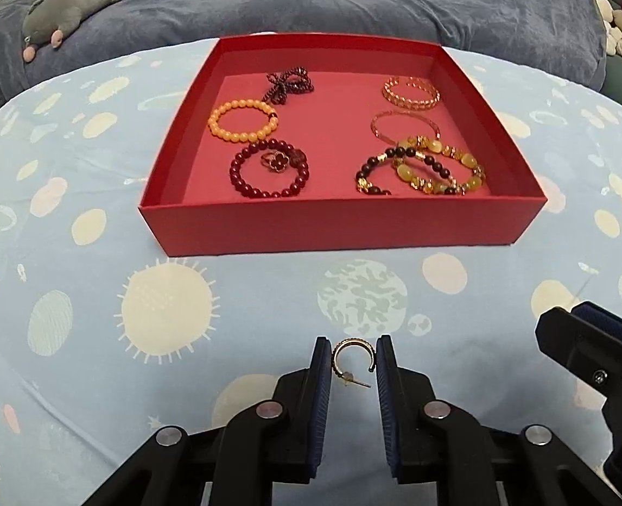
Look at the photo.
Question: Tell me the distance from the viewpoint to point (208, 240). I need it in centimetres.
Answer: Around 19 centimetres

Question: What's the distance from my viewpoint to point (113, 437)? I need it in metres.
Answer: Around 0.14 metres

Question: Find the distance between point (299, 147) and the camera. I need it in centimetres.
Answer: Around 26 centimetres

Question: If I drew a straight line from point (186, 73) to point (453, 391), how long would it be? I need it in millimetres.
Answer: Around 415 millimetres

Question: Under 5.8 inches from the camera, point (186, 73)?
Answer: Nope

